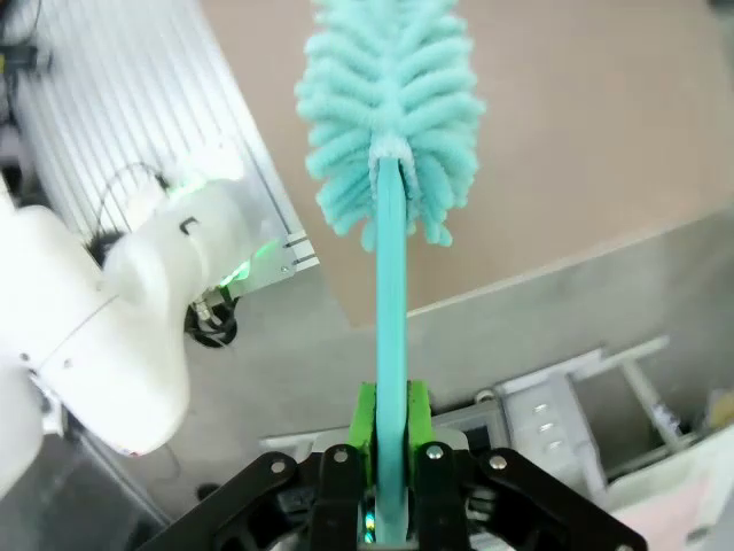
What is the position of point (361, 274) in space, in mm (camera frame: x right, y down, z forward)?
(-4, -12, 483)

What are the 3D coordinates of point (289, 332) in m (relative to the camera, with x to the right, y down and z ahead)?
(-0.305, 0.190, 1.637)

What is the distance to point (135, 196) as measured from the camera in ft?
1.993

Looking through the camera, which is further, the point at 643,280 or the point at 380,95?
the point at 643,280

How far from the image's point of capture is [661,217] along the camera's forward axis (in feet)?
1.359

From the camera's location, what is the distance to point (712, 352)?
1.449 metres

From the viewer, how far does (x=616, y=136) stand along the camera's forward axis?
0.384 meters

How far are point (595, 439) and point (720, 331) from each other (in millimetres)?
803

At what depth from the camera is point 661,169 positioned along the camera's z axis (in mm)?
390

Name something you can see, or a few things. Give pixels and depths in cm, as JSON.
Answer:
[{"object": "fluffy duster", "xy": [388, 125], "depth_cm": 12.7}]

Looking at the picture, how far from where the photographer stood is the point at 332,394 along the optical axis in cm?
173.3

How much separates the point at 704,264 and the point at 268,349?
1.870 metres

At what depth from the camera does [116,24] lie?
1.607 ft

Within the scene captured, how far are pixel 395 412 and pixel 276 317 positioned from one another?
5.073 feet

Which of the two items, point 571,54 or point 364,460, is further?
point 571,54

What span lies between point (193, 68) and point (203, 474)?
2.272 meters

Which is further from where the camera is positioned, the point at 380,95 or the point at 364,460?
the point at 380,95

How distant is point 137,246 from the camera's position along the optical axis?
393 millimetres
